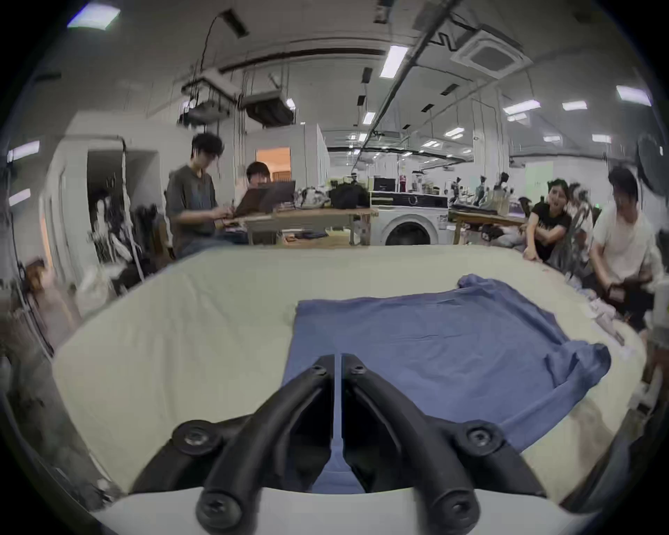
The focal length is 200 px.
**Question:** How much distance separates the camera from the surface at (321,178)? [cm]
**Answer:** 628.0

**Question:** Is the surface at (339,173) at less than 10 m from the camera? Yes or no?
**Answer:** Yes

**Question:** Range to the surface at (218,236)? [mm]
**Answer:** 1264

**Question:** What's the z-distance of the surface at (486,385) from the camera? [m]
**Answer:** 0.214

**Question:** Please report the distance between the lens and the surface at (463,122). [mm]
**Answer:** 4830

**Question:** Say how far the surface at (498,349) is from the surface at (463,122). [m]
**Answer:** 8.241

